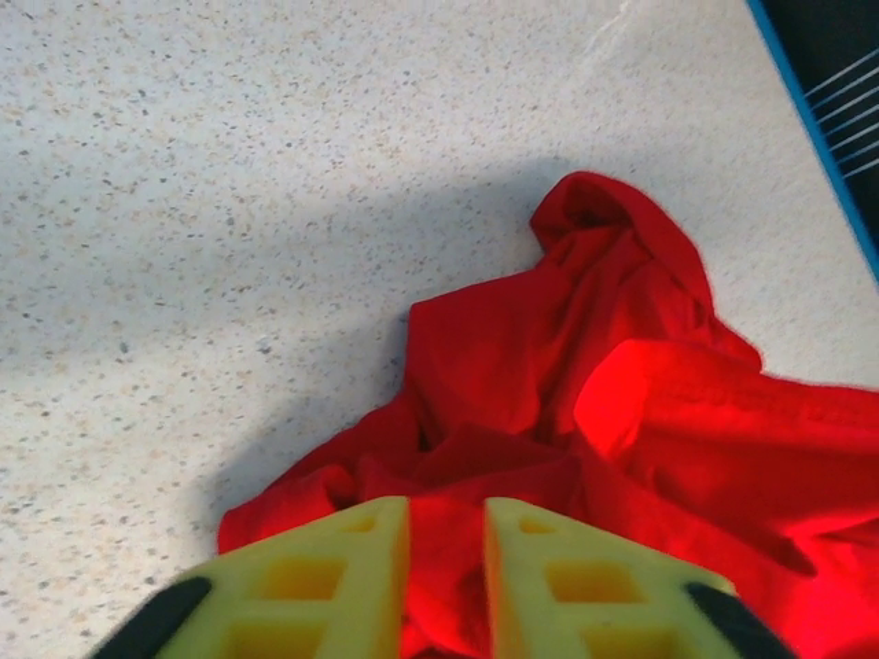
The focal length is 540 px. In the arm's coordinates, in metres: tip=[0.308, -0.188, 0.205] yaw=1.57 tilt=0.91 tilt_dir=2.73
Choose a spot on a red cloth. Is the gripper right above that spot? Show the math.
Red cloth: pixel (547, 411)
Where the gripper would land: (282, 517)
Error right in the picture ≈ 0.141 m
Error up in the picture ≈ 0.057 m
Picture right, in the arm's axes = (cos(yaw), sin(yaw)) = (cos(1.57), sin(1.57)) = (0.001, 1.000)
Picture up, in the arm's axes = (-sin(yaw), cos(yaw)) = (-1.000, 0.001)
Move = error right × picture right + error up × picture up = 0.141 × (0.001, 1.000) + 0.057 × (-1.000, 0.001) = (-0.057, 0.141) m
Target = tip + move = (0.308, -0.188) + (-0.057, 0.141) = (0.251, -0.047) m
Distance to move = √((-0.057)² + 0.141²) = 0.152 m
Lined up (within 0.02 m)? 0.152 ≥ 0.02, so no
